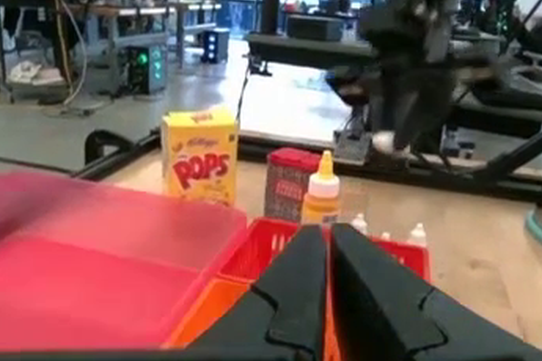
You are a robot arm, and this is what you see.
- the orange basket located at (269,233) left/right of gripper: Left.
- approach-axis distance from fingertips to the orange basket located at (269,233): 30cm.
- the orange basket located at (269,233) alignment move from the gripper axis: Left: 2cm and down: 17cm.
